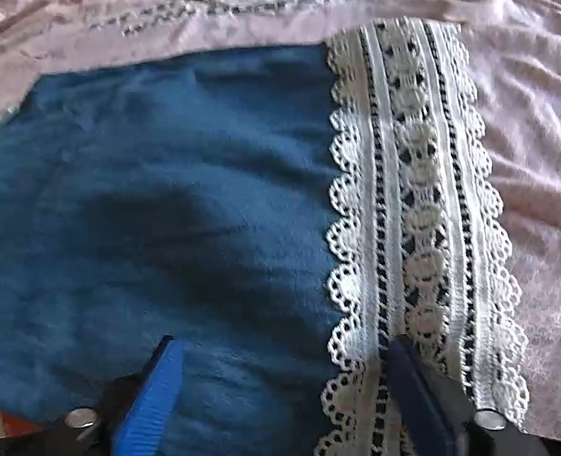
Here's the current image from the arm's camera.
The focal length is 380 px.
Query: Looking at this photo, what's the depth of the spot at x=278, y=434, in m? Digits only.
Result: 0.113
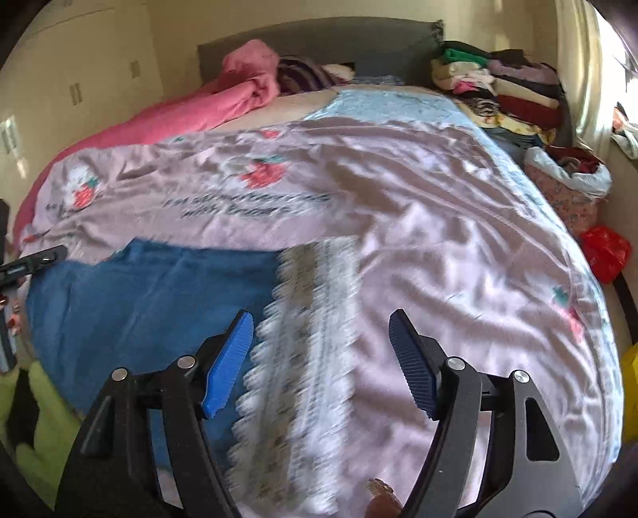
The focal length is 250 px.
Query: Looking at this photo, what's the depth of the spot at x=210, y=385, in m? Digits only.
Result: 0.065
